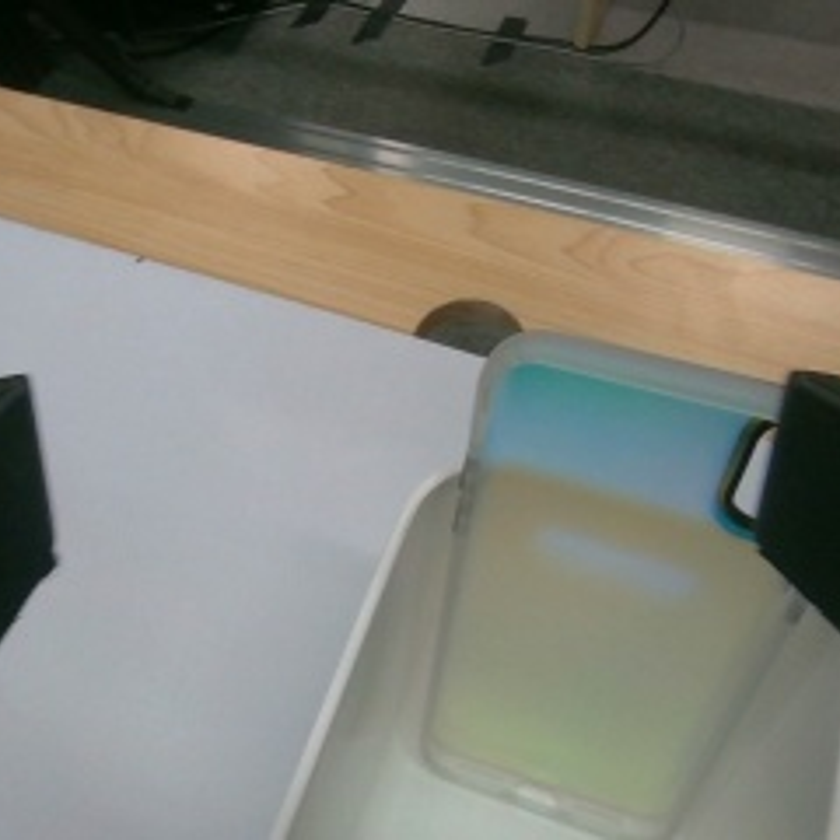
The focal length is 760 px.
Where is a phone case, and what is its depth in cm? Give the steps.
Pixel: (621, 603)
Edge pixels: (452, 566), (788, 616)
Apparent size = sqrt((788 - 452)^2 + (616 - 566)^2) = 340 px
Real size: about 7.4 cm
Distance = focal length * real size / apparent size = 760 * 7.4 / 340 = 16.5 cm
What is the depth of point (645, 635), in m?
0.180
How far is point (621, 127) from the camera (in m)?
1.290
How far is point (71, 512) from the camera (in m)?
0.293
